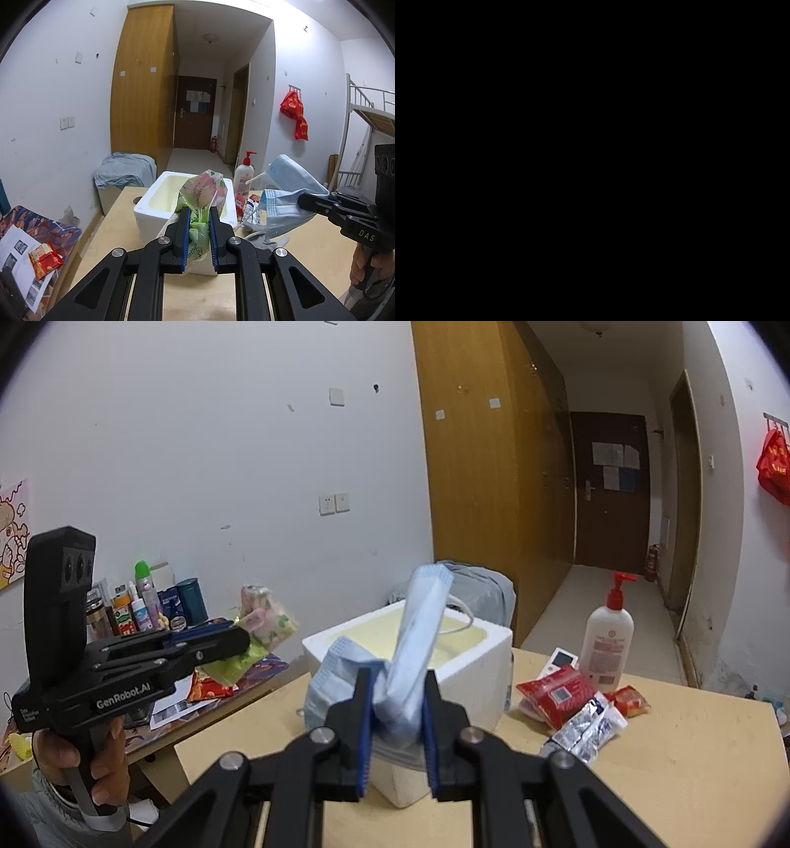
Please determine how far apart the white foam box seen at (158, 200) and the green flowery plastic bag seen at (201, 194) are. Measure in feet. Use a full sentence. The distance of the white foam box seen at (158, 200) from the green flowery plastic bag seen at (201, 194) is about 0.7 feet.
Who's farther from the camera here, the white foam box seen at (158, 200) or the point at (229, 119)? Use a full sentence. Of the white foam box seen at (158, 200) and the point at (229, 119), the one farther from the camera is the point at (229, 119).
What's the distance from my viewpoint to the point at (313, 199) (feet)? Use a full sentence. The point at (313, 199) sits 0.4 feet from the camera.
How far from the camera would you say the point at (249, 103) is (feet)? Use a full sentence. The point at (249, 103) is at a depth of 6.9 feet.
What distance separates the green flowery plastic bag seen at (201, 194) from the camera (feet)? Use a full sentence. The camera's distance to the green flowery plastic bag seen at (201, 194) comes out to 0.4 feet.
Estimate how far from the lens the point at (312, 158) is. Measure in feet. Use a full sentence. From where the picture was taken, the point at (312, 158) is about 5.8 feet away.
